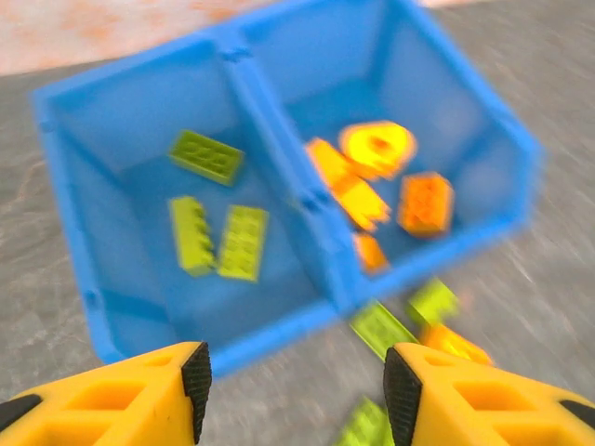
A pointer held at the olive-green lego seen at column 191, row 228 should indicate the green brick seen at column 378, row 329. Which way in the image does it aim horizontally, left or right?

right

If the gripper moved left, as seen from its wrist camera, would that carry it toward the green lego seen at column 199, row 153?

yes

Would turning the camera left swing it toward or away from the olive-green lego seen at column 191, row 228?

toward

Scanning the photo from right to left, which object comes up first: the green brick seen at column 378, row 329 or the green lego seen at column 199, row 153?

the green brick

If a loop walks image rows from top to bottom, which of the green brick seen at column 378, row 329 or the olive-green lego seen at column 191, row 228 does it hit last?

the green brick

